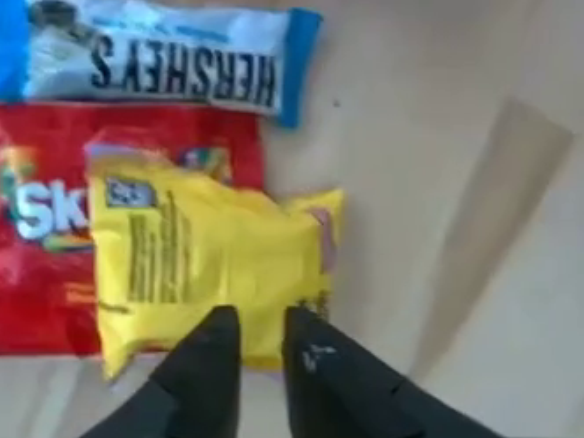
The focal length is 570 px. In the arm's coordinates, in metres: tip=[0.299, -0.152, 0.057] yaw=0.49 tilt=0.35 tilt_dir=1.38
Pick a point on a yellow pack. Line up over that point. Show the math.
Yellow pack: pixel (203, 259)
Where the gripper would land: (221, 300)
Offset right in the image ≈ -0.006 m
Offset up in the image ≈ 0.011 m
Image right, in the arm's axes = (cos(yaw), sin(yaw)) = (cos(0.49), sin(0.49)) = (0.882, 0.471)
Image up, in the arm's axes = (-sin(yaw), cos(yaw)) = (-0.471, 0.882)
Move = offset right × image right + offset up × image up = -0.006 × (0.882, 0.471) + 0.011 × (-0.471, 0.882) = (-0.010, 0.007) m
Target = tip + move = (0.299, -0.152) + (-0.010, 0.007) = (0.289, -0.145) m
Distance to move = √((-0.010)² + 0.007²) = 0.012 m
Lined up to begin with (within 0.02 m)? 0.012 < 0.02, so yes
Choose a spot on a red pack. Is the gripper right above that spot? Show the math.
Red pack: pixel (29, 268)
Where the gripper would land: (221, 300)
Offset right in the image ≈ -0.049 m
Offset up in the image ≈ 0.008 m
Image right, in the arm's axes = (cos(yaw), sin(yaw)) = (cos(0.49), sin(0.49)) = (0.882, 0.471)
Image up, in the arm's axes = (-sin(yaw), cos(yaw)) = (-0.471, 0.882)
Move = offset right × image right + offset up × image up = -0.049 × (0.882, 0.471) + 0.008 × (-0.471, 0.882) = (-0.047, -0.016) m
Target = tip + move = (0.299, -0.152) + (-0.047, -0.016) = (0.252, -0.168) m
Distance to move = √((-0.047)² + (-0.016)²) = 0.050 m
Lined up (within 0.02 m)? 0.050 ≥ 0.02, so no
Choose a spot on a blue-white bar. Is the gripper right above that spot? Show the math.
Blue-white bar: pixel (150, 65)
Where the gripper would land: (221, 300)
Offset right in the image ≈ -0.016 m
Offset up in the image ≈ 0.062 m
Image right, in the arm's axes = (cos(yaw), sin(yaw)) = (cos(0.49), sin(0.49)) = (0.882, 0.471)
Image up, in the arm's axes = (-sin(yaw), cos(yaw)) = (-0.471, 0.882)
Move = offset right × image right + offset up × image up = -0.016 × (0.882, 0.471) + 0.062 × (-0.471, 0.882) = (-0.043, 0.047) m
Target = tip + move = (0.299, -0.152) + (-0.043, 0.047) = (0.256, -0.105) m
Distance to move = √((-0.043)² + 0.047²) = 0.064 m
Lined up (within 0.02 m)? 0.064 ≥ 0.02, so no
